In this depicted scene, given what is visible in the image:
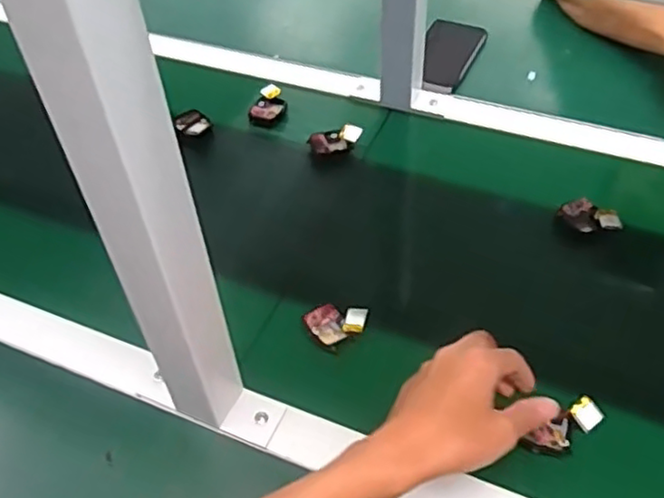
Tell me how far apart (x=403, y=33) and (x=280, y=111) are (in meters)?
0.169

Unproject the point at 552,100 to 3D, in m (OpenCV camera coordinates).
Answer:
(0.264, -0.178, 0.792)

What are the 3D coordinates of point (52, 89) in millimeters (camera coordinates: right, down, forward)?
(-128, -73, 301)

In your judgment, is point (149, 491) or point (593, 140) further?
point (593, 140)

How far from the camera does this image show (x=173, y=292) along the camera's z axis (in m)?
0.396

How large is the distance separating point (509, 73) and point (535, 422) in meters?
0.494

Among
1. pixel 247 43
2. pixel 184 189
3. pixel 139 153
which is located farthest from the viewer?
pixel 247 43

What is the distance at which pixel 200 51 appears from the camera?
0.742m

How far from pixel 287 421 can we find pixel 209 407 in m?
0.066

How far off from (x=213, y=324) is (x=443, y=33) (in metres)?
0.570

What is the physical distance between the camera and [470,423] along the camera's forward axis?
1.359 feet

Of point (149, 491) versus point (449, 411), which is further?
point (149, 491)

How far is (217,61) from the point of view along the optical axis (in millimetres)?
754

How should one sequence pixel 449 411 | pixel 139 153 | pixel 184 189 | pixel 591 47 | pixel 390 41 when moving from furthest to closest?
pixel 591 47 > pixel 390 41 > pixel 449 411 > pixel 184 189 > pixel 139 153

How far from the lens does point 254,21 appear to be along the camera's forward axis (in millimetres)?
1142

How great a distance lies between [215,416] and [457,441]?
0.188 metres

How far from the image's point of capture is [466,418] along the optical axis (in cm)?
41.4

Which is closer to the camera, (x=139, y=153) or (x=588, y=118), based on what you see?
(x=139, y=153)

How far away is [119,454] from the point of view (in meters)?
0.501

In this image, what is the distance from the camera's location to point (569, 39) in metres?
0.831

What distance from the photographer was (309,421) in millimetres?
511

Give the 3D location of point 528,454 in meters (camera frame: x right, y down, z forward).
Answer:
(0.143, 0.149, 0.480)

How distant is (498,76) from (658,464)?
504mm
